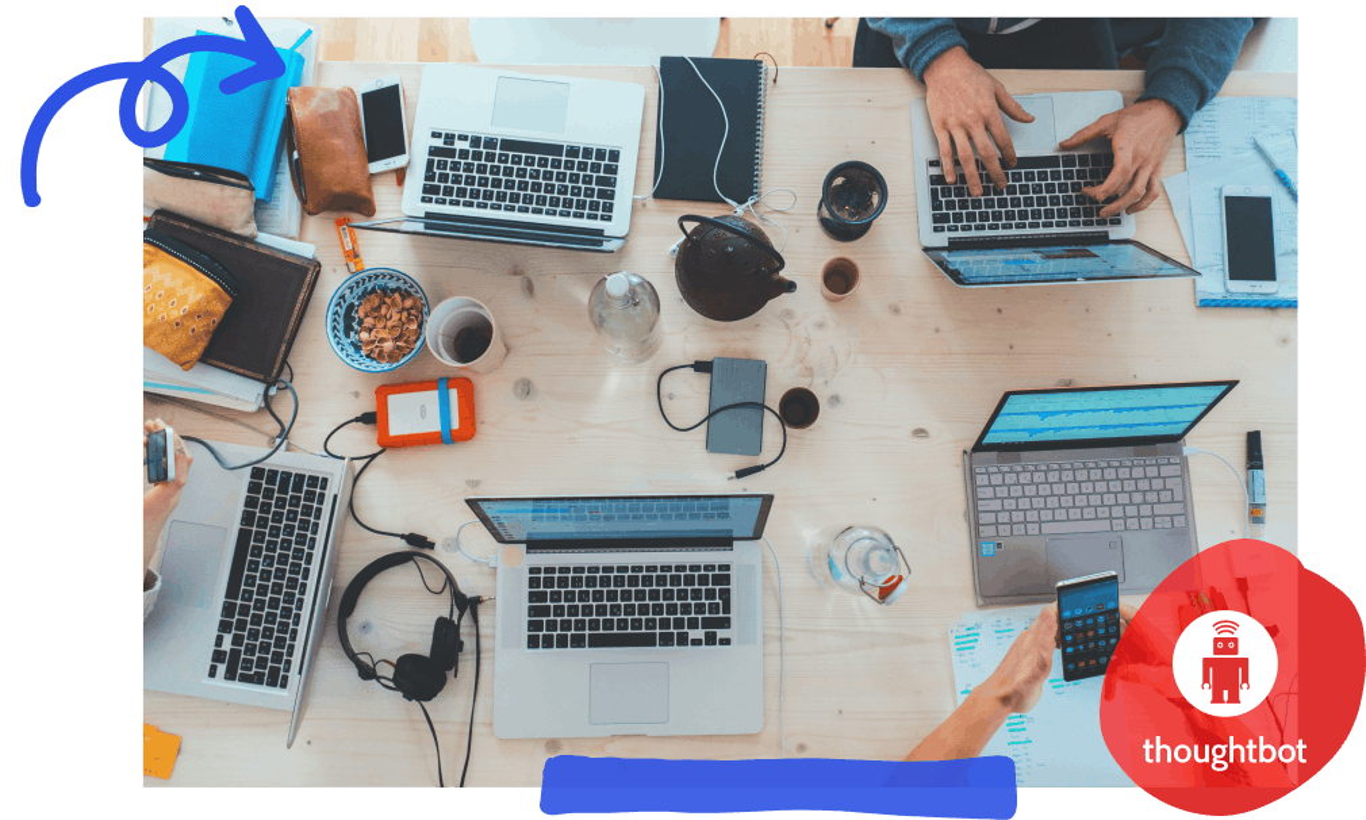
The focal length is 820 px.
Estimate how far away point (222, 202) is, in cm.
107.9
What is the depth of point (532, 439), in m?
1.111
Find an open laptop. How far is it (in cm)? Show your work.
Position in the image: (629, 616)
Endpoints: (498, 621), (763, 609)
Size in pixels = sqrt((763 - 498)**2 + (621 - 609)**2) = 265 px
Physical size ~ 34.6 cm
Depth = focal length * physical size / size in pixels = 820 * 34.6 / 265 = 107.1 cm
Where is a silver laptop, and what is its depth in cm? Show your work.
Position in the image: (246, 578)
Endpoints: (211, 698), (284, 452)
Size in pixels = sqrt((284 - 211)**2 + (698 - 452)**2) = 257 px
Physical size ~ 32.9 cm
Depth = focal length * physical size / size in pixels = 820 * 32.9 / 257 = 105.0 cm
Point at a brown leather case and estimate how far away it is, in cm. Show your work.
Position in the image: (258, 302)
Endpoints: (181, 217), (283, 368)
Size in pixels = sqrt((283 - 181)**2 + (368 - 217)**2) = 182 px
Physical size ~ 24.5 cm
Depth = focal length * physical size / size in pixels = 820 * 24.5 / 182 = 110.4 cm
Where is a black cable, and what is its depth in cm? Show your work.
Position in the image: (475, 685)
Endpoints: (463, 788), (479, 596)
Size in pixels = sqrt((479 - 463)**2 + (788 - 596)**2) = 193 px
Physical size ~ 25.4 cm
Depth = focal length * physical size / size in pixels = 820 * 25.4 / 193 = 107.9 cm
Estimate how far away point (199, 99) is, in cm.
106.6
